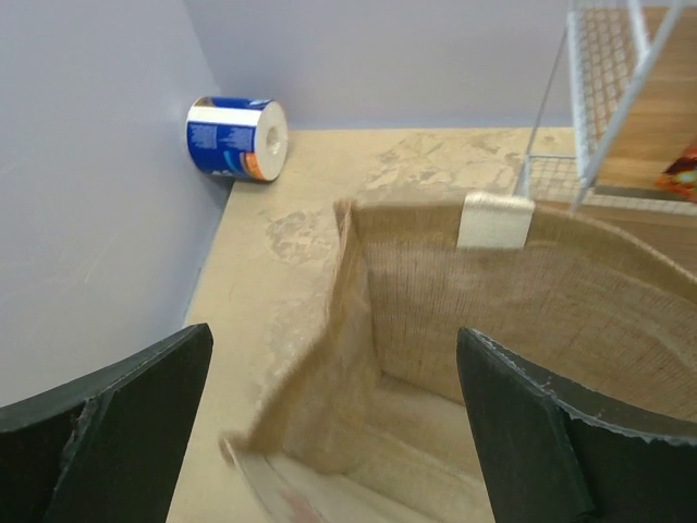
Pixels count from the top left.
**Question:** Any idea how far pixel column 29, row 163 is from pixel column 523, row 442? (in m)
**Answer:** 0.40 m

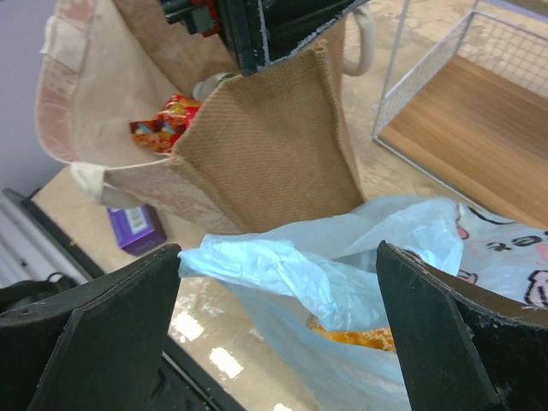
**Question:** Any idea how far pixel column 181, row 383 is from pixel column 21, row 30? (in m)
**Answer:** 0.48 m

